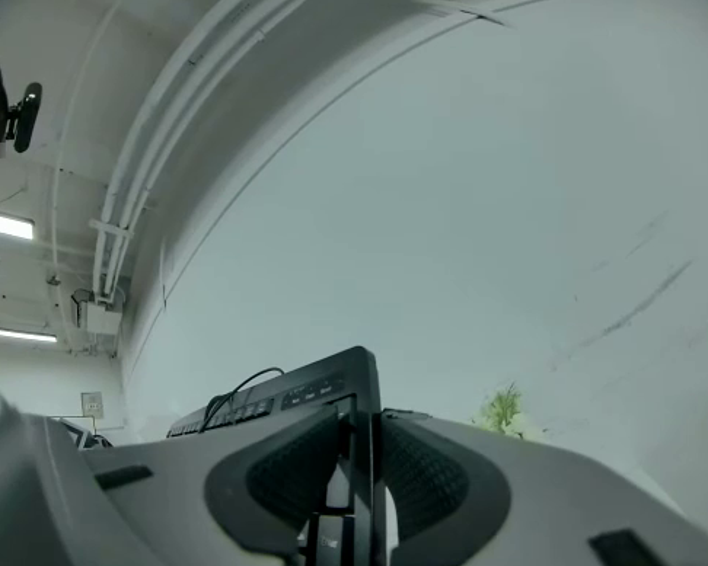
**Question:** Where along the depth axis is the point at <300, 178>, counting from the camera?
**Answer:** It's about 80.1 centimetres away.

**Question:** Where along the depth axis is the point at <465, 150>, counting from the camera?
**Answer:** It's about 49.1 centimetres away.

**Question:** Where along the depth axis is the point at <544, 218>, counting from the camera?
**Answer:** It's about 37.3 centimetres away.

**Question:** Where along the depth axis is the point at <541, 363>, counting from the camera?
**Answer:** It's about 32.6 centimetres away.

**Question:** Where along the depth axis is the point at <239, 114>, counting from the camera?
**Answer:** It's about 149.4 centimetres away.

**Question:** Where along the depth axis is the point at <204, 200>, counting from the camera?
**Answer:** It's about 141.2 centimetres away.

